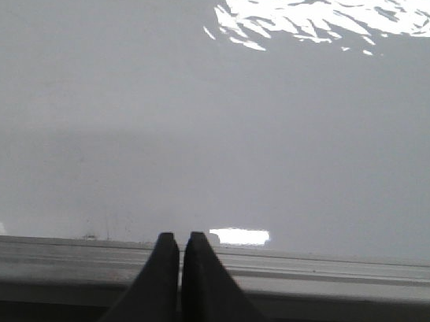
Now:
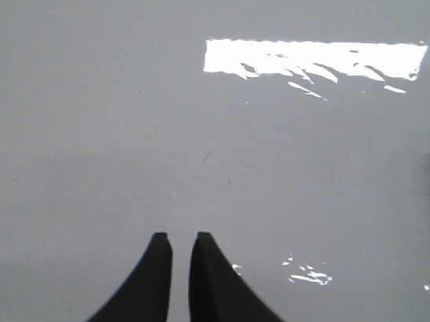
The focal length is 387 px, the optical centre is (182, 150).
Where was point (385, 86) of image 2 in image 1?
out of view
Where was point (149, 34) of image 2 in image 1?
out of view
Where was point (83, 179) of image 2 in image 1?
[87, 1]
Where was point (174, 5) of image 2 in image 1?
out of view
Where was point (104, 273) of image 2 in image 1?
[117, 115]
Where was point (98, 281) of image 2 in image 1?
[110, 124]
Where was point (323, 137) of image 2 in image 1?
out of view
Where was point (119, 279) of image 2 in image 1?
[135, 122]
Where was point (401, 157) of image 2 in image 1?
out of view
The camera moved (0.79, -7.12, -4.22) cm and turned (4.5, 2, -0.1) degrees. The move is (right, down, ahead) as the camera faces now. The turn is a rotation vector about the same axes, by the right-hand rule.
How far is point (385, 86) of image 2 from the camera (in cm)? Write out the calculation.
Same point in image 1: out of view, so can't triangulate
Depth by eye ~ 23.6 cm
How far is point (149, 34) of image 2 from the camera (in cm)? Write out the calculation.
Same point in image 1: out of view, so can't triangulate
Depth by eye ~ 23.9 cm
